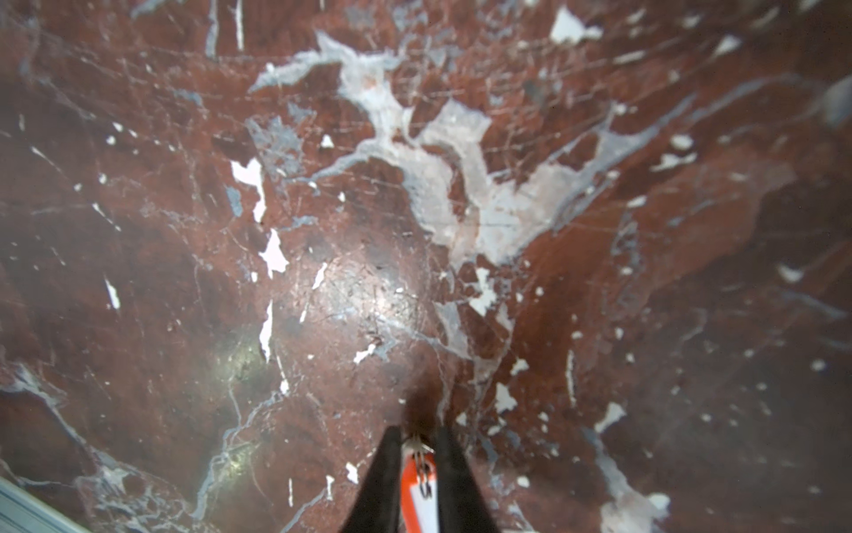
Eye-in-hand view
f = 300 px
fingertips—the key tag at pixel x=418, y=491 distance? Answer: Straight-line range from the fingertips to the key tag at pixel x=418, y=491: 2.1 centimeters.
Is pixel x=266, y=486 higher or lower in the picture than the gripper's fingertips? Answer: Pixel x=266, y=486 is lower in the picture.
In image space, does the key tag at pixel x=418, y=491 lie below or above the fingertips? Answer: The key tag at pixel x=418, y=491 appears below the fingertips in the image.
